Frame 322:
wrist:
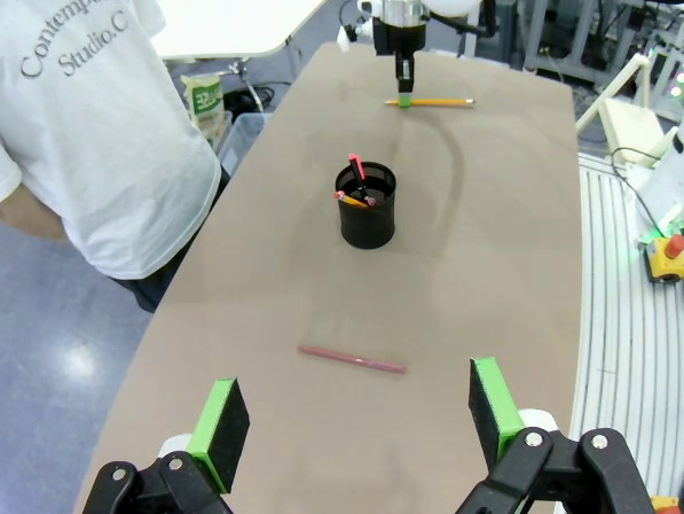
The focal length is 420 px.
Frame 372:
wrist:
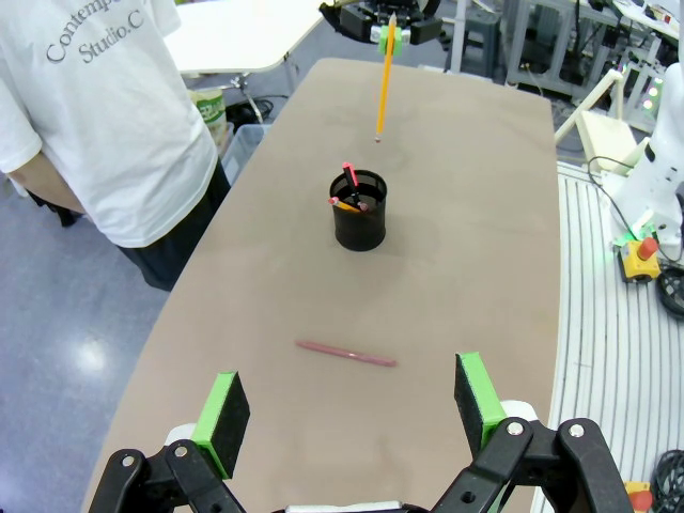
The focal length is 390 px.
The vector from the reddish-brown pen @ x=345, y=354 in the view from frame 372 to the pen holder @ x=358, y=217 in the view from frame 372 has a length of 191 mm.
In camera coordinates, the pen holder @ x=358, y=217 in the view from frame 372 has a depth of 543 mm.
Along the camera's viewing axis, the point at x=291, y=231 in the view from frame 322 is 642 mm out.
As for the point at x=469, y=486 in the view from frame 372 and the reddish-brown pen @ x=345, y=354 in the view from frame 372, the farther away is the reddish-brown pen @ x=345, y=354 in the view from frame 372.
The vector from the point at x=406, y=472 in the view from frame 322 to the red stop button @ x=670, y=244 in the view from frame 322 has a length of 652 mm.
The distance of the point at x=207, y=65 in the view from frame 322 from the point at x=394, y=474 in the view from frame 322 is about 2859 mm.
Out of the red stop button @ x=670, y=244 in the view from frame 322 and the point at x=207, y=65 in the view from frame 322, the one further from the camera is the point at x=207, y=65 in the view from frame 322.
